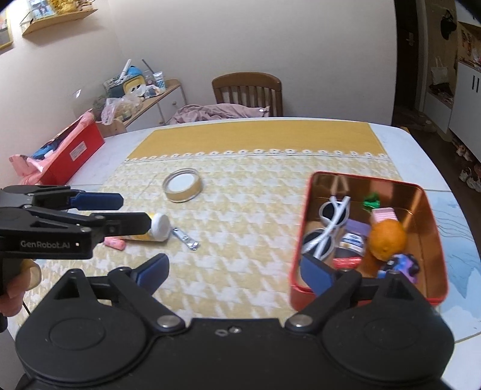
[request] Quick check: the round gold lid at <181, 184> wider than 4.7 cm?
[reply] Yes.
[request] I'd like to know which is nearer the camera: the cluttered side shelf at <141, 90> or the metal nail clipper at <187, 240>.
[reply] metal nail clipper
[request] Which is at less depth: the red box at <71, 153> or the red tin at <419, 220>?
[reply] red tin
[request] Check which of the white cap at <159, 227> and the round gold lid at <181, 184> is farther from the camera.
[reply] round gold lid
